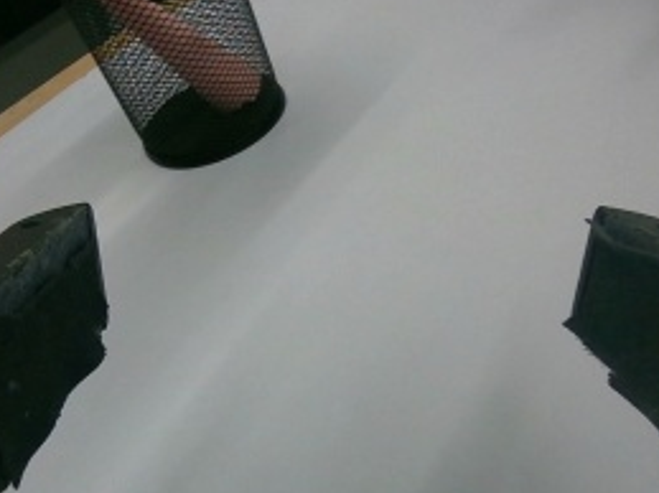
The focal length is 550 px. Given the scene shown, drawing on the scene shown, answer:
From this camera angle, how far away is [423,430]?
15.4 cm

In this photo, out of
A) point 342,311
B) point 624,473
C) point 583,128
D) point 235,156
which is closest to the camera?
point 624,473

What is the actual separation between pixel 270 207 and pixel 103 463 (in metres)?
0.122

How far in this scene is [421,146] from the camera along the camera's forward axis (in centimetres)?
24.7

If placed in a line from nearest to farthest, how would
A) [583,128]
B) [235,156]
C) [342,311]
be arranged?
[342,311] → [583,128] → [235,156]

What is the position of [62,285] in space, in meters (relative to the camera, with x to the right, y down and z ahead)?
(-0.041, 0.006, 0.082)

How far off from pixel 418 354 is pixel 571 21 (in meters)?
0.212

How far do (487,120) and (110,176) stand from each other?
0.198 metres

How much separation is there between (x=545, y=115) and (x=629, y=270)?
0.571 feet

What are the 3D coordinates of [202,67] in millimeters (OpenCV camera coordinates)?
(-58, -82, 250)

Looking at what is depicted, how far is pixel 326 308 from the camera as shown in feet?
0.637

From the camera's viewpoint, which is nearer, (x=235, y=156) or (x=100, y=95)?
(x=235, y=156)

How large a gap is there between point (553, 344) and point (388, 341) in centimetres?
4.9

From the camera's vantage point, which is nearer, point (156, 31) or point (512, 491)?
point (512, 491)

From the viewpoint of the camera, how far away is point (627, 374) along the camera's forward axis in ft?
0.282

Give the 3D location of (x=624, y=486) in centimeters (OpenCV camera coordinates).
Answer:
(6.9, 5.7, 13.2)

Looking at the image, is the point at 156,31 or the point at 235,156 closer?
the point at 156,31

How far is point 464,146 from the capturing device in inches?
9.43

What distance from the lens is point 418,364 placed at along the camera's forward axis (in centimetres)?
16.9

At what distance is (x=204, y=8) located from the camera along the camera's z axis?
23.9 centimetres

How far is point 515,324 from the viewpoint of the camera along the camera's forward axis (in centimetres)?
17.1

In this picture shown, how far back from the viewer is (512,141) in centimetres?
23.3

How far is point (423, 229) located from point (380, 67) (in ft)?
0.443
